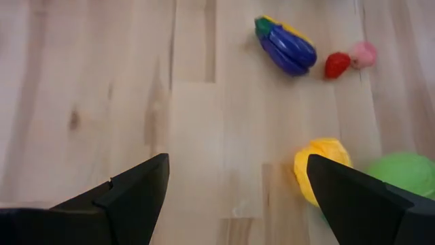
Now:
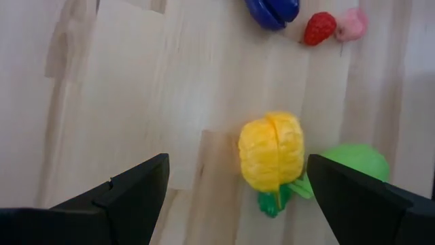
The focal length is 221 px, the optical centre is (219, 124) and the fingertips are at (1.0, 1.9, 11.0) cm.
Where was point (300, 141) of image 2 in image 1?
[347, 158]
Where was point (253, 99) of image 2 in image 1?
[296, 132]
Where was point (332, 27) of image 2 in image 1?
[347, 61]
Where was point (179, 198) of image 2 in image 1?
[254, 226]
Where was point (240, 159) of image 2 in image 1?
[298, 183]
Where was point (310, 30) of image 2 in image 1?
[330, 68]
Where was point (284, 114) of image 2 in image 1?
[326, 139]
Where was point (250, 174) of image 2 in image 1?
[310, 194]
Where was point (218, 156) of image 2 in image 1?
[278, 184]
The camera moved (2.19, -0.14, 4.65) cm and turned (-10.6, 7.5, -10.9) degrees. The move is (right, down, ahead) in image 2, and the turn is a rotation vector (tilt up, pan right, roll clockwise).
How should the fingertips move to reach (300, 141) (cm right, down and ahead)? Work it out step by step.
In image 1: (347, 158)
Lens distortion: small
Without the rotation = (347, 158) rotated by (10.6, -7.5, 10.9) degrees = (305, 135)
Disparity in y = 135 - 141 = -6 px, too small to triangulate
Depth ≈ 15.7 cm
Right of the camera = (x - centre x) * depth / focal length = (300 - 219) * 15.7 / 221 = 5.8 cm
Down from the camera = (y - centre y) * depth / focal length = (141 - 124) * 15.7 / 221 = 1.2 cm
Offset = (right, down, depth) - fingertips = (5.8, 1.2, 15.7) - (1.0, 1.9, 11.0) = (4.8, -0.7, 4.7) cm
Between the fingers? no
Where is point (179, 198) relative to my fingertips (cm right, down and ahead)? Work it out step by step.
In image 1: (254, 226)
Lens distortion: small
Without the rotation = (254, 226) rotated by (10.6, -7.5, 10.9) degrees = (209, 181)
Disparity in x = 209 - 179 = 30 px
Pixels from centre = 209 - 219 = -10 px
Depth = (focal length * move right - pixels from centre * move ahead) / disparity = (221 * 2.19 - (-10) * 4.65) / 30 = (483.99 - (-46.5)) / 30 = 530.49 / 30 = 17.7 cm
Right of the camera = (x - centre x) * depth / focal length = (179 - 219) * 17.7 / 221 = -3.2 cm
Down from the camera = (y - centre y) * depth / focal length = (198 - 124) * 17.7 / 221 = 5.9 cm
Offset = (right, down, depth) - fingertips = (-3.2, 5.9, 17.7) - (1.0, 1.9, 11.0) = (-4.2, 4.0, 6.7) cm
Between the fingers? no
